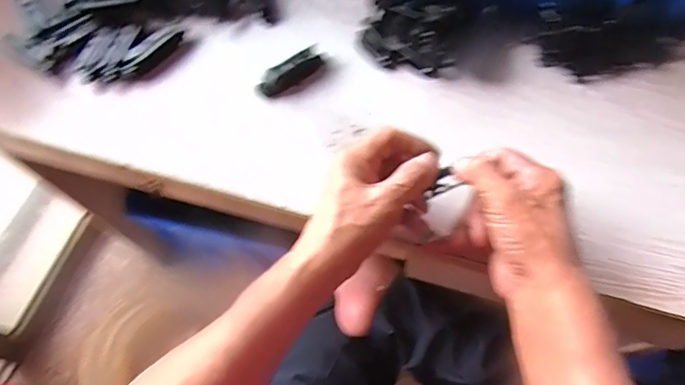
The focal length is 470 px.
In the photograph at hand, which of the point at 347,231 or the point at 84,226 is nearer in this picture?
the point at 347,231

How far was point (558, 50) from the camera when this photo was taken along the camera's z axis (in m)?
0.480

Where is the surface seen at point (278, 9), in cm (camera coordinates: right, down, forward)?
(-7.2, -20.5, 52.4)

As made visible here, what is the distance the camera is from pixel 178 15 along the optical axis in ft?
1.684

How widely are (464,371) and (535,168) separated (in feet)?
0.984

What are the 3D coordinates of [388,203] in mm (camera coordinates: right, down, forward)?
(32, 7, 329)

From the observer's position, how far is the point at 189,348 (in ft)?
1.137

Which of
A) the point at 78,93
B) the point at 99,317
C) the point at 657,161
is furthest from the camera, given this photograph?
the point at 99,317

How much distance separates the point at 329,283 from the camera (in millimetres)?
346

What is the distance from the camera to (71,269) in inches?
47.57

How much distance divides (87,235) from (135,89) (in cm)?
87.4

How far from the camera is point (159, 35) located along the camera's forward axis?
20.00 inches

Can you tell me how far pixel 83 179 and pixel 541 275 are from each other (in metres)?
0.788

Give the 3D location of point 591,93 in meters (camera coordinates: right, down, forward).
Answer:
(0.251, -0.100, 0.471)

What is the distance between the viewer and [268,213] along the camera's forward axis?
616 mm

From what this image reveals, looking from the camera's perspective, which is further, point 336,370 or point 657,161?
point 336,370

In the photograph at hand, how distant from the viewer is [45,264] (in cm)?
118.2

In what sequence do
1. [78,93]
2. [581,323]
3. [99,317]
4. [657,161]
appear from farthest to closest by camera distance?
1. [99,317]
2. [78,93]
3. [657,161]
4. [581,323]

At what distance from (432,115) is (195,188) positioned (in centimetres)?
27.5

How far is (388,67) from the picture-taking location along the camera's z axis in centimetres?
48.8

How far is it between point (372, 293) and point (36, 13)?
1.612 ft

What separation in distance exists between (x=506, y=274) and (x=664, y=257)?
0.550 feet
